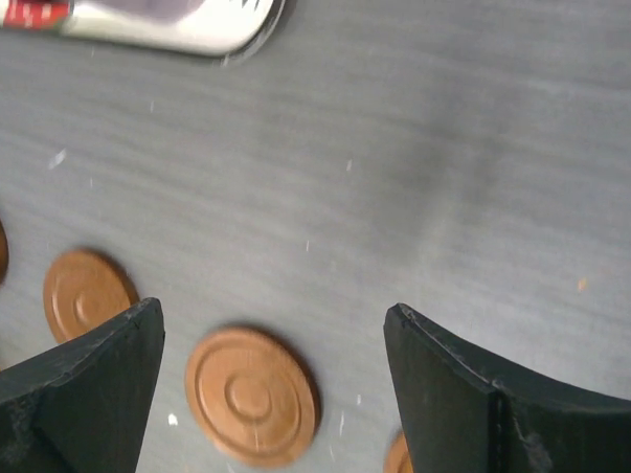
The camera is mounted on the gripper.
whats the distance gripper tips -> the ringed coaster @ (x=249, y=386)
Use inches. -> 7.8
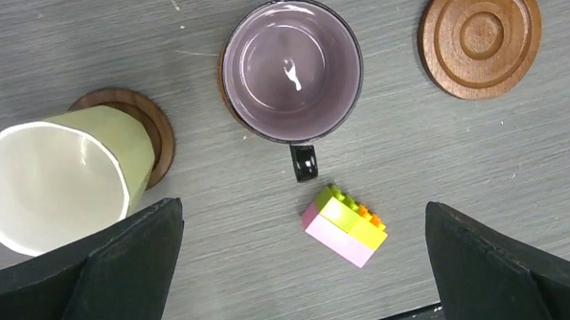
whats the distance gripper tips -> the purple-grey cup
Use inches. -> 8.5
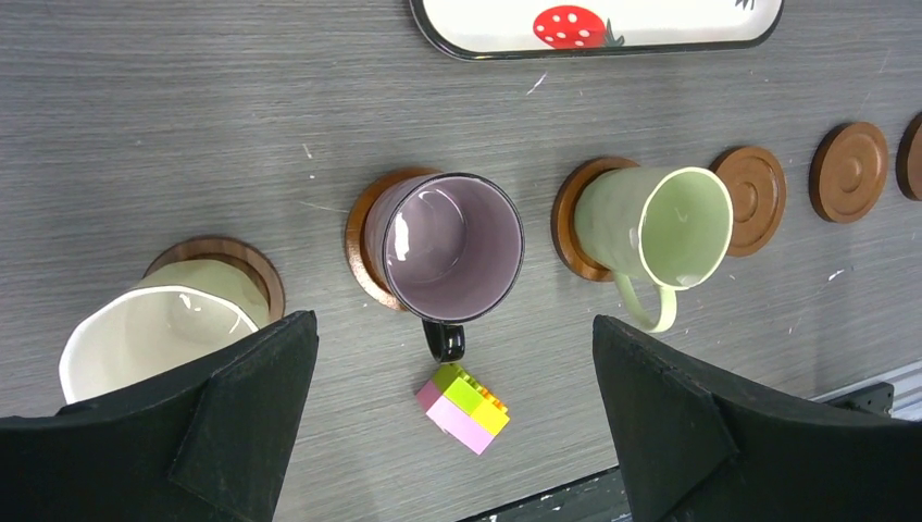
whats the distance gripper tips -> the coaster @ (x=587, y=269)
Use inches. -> 11.3
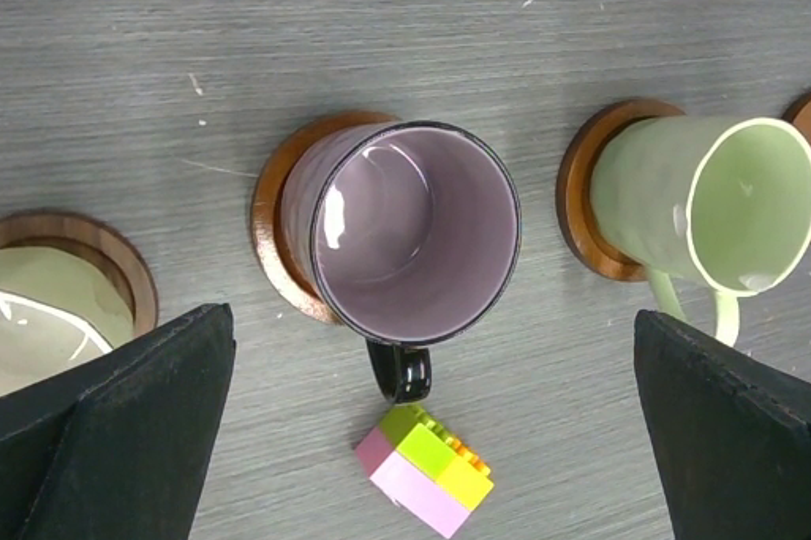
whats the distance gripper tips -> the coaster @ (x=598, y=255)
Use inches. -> 10.8
